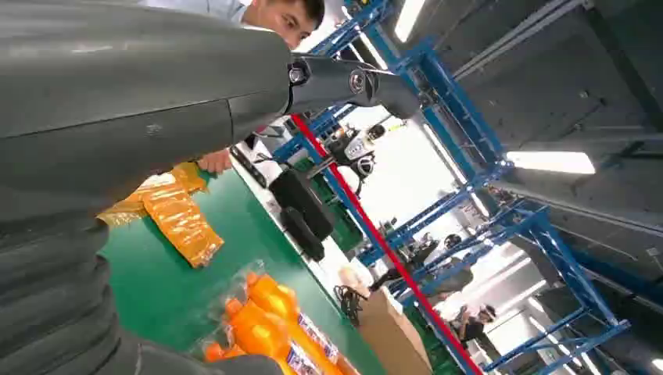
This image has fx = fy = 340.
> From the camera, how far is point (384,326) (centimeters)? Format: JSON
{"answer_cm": 95.9}
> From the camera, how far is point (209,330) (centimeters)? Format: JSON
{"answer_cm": 44.3}
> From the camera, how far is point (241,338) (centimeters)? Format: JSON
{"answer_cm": 43.1}
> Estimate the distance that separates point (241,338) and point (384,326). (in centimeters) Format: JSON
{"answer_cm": 62.2}
